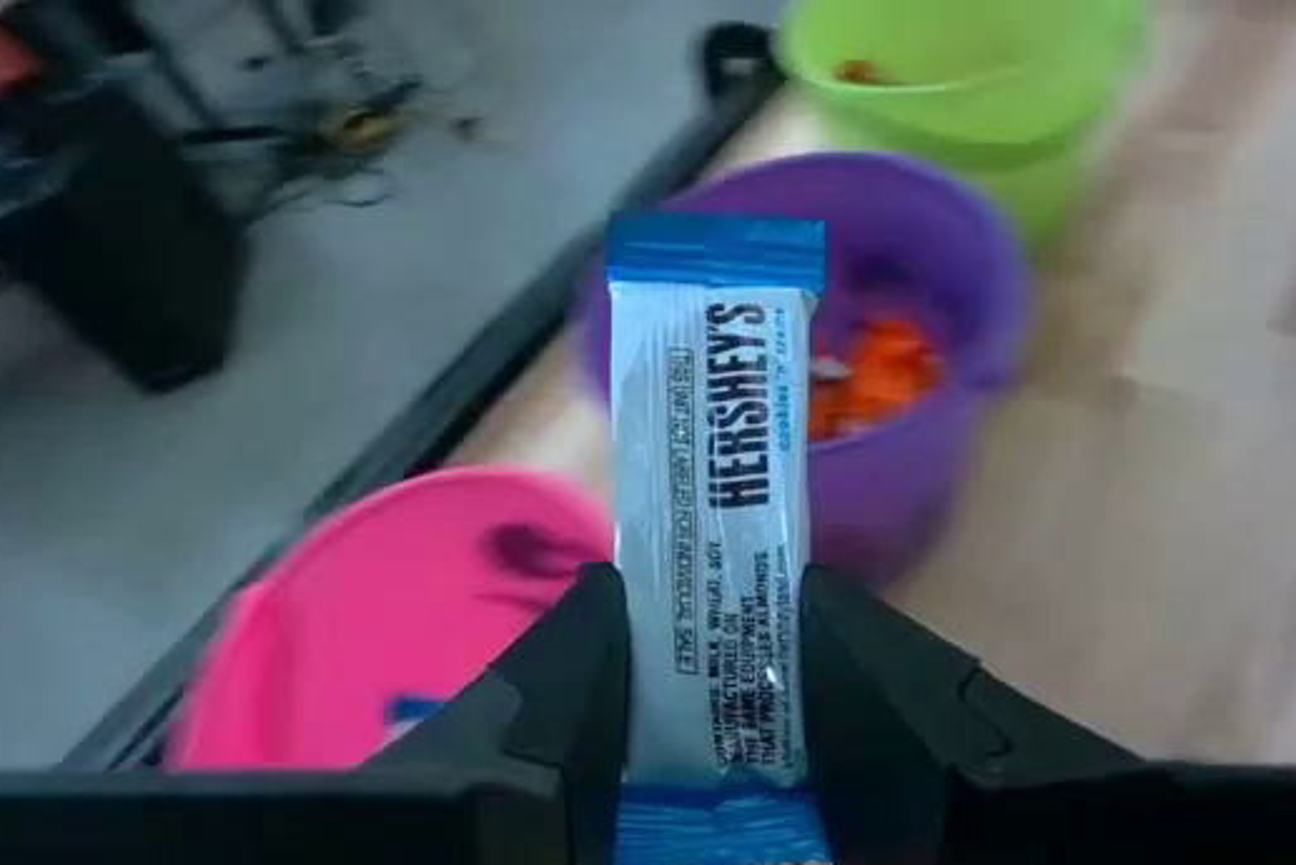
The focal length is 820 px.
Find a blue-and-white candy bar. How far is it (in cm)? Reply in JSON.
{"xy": [718, 477], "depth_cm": 10.1}
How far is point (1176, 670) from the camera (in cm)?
26.8
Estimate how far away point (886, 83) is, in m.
0.434
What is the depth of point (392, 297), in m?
2.167
